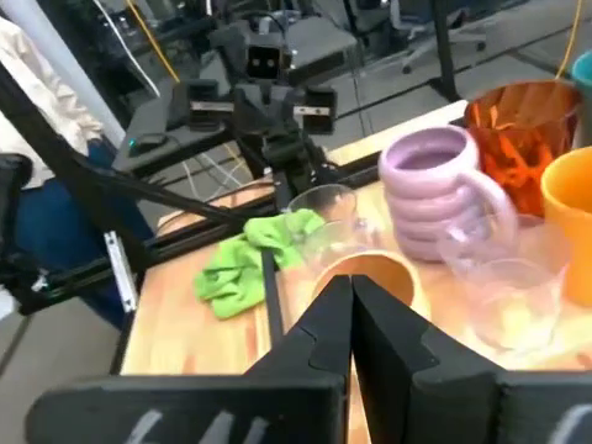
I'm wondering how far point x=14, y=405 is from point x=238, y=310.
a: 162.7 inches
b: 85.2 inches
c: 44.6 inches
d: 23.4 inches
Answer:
b: 85.2 inches
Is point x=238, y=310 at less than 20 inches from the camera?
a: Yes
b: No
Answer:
b: No
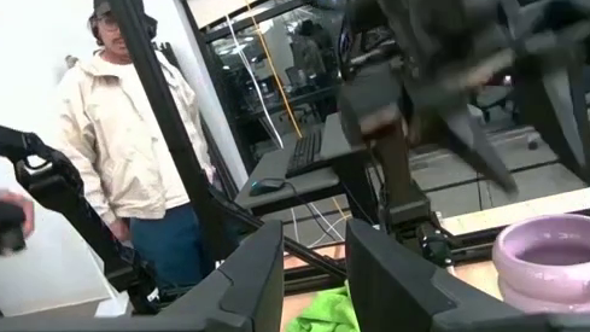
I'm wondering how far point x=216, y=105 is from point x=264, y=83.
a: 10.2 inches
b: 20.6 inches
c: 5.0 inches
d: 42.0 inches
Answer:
b: 20.6 inches
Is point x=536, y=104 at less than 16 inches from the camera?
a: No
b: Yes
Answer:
b: Yes
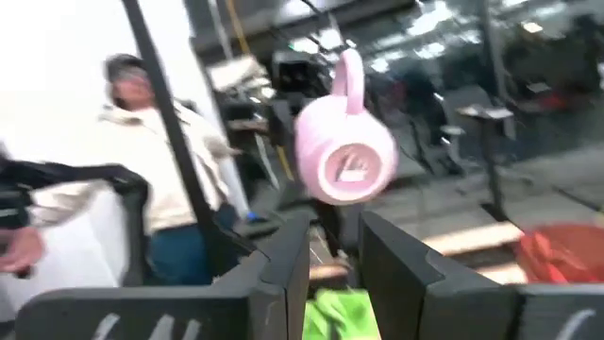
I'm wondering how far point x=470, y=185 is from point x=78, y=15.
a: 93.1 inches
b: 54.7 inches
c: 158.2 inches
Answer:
c: 158.2 inches
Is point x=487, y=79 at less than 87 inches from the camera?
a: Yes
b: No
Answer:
b: No
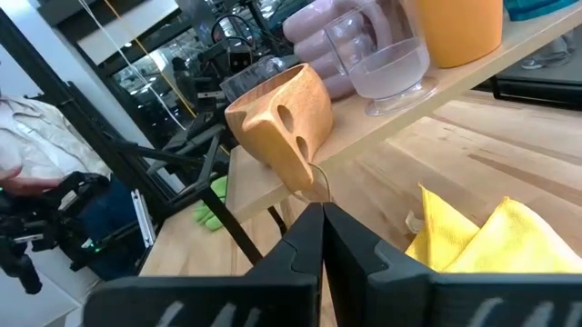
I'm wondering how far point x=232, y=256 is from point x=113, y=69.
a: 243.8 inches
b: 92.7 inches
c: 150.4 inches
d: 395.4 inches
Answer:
c: 150.4 inches
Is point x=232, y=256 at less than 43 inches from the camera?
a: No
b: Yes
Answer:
b: Yes
